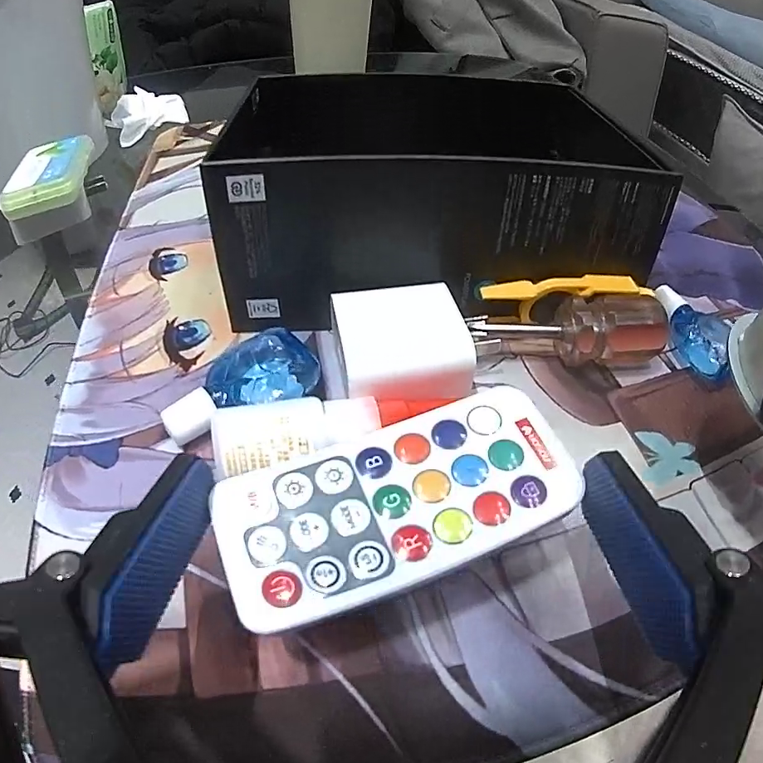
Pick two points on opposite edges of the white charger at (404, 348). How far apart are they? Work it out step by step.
True span ≈ 4.2 cm
Endpoints: (342, 356), (473, 341)
Span in the image = √((473 − 342)² + (356 − 341)²) = 132 px
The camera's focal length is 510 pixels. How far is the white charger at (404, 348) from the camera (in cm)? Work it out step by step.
Depth = focal length × true span ÷ span in the image = 510 × 4.2 ÷ 132 = 16.2 cm
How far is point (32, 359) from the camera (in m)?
0.741
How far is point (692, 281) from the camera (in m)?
0.242
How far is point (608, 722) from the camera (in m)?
0.092
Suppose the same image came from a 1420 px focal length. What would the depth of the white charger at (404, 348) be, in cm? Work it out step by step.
Depth = focal length × true span ÷ span in the image = 1420 × 4.2 ÷ 132 = 45.2 cm
